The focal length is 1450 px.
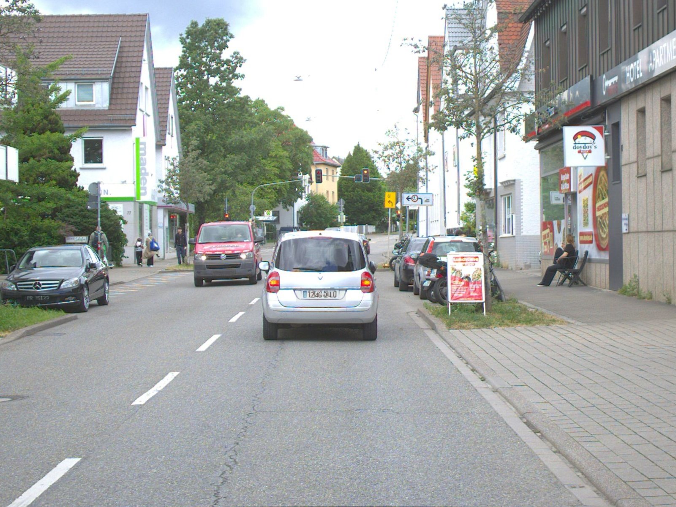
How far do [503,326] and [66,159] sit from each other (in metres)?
44.6

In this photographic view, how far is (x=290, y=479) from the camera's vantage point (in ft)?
30.2

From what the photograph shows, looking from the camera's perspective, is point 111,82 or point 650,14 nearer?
point 650,14

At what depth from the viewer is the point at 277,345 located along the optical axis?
20.4 m

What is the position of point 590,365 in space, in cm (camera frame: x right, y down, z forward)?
(292, 128, 1676)

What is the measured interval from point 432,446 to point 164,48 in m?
67.7

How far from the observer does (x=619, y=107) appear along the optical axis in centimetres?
3245

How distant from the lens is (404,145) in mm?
58480

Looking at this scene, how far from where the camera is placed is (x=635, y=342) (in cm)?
1963

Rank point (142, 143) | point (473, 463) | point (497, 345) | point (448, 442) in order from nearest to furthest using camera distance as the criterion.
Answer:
point (473, 463) < point (448, 442) < point (497, 345) < point (142, 143)

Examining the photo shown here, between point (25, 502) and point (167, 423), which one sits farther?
point (167, 423)

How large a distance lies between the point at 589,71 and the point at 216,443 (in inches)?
1074

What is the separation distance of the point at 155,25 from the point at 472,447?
66.3 meters

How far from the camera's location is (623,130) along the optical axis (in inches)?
1264

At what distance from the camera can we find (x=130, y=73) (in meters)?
72.5

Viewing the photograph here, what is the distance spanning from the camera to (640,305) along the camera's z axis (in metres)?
27.8

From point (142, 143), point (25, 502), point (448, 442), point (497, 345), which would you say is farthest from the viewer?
point (142, 143)

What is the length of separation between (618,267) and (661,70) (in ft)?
23.1

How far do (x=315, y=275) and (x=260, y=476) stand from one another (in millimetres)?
10637

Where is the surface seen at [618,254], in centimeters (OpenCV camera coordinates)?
(643, 1, 3317)

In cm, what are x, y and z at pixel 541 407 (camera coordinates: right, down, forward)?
(182, 137, 1292)

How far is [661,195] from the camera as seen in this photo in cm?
2817

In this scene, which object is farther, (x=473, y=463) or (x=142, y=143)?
(x=142, y=143)
